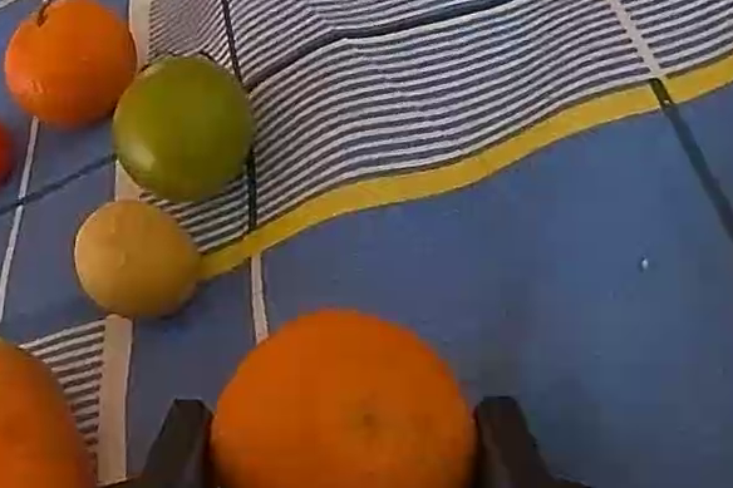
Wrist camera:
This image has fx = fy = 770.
<question>With respect to the mandarin near (x=70, y=59), what is the relative position of the smooth yellowish round fruit near (x=136, y=257) along the camera's left/right, up/down and forward/back axes?
[1] 3 cm left, 5 cm down, 4 cm back [2] 3 cm left, 5 cm up, 4 cm back [3] 3 cm right, 5 cm down, 4 cm back [4] 3 cm right, 5 cm up, 4 cm back</question>
<answer>[3]</answer>
<question>Is the smooth yellowish round fruit near (x=136, y=257) narrow enough to go between the gripper's fingers at their full opening of 5.1 cm?
[1] No [2] Yes</question>
<answer>[2]</answer>
